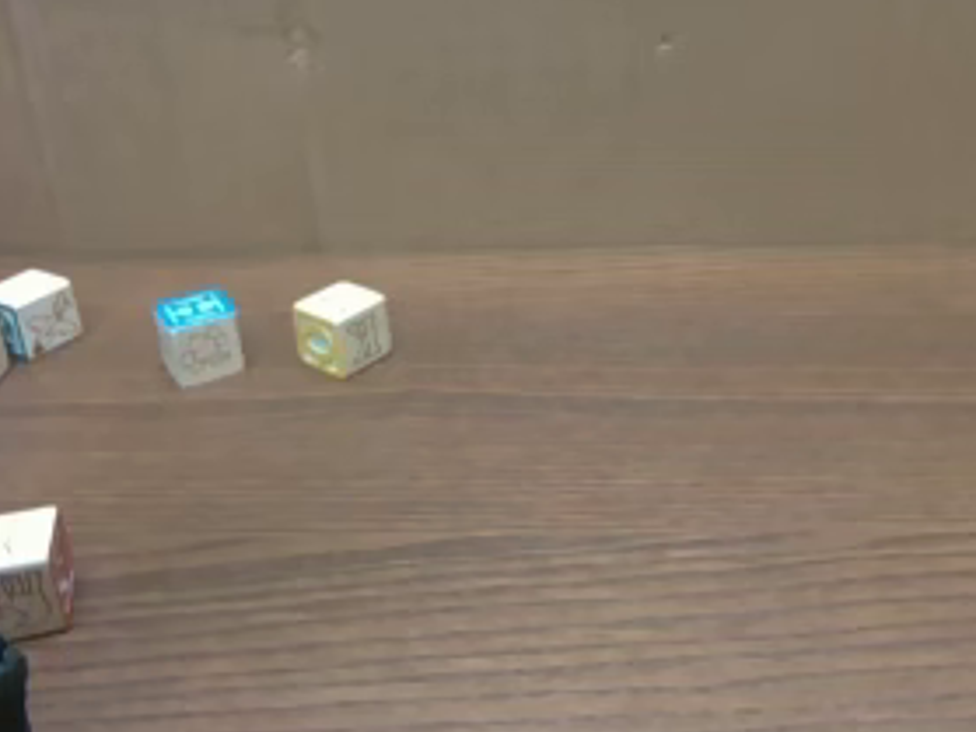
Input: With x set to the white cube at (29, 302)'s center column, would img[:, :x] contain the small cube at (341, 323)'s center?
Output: No.
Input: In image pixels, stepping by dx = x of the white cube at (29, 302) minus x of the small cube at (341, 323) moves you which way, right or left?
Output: Left.
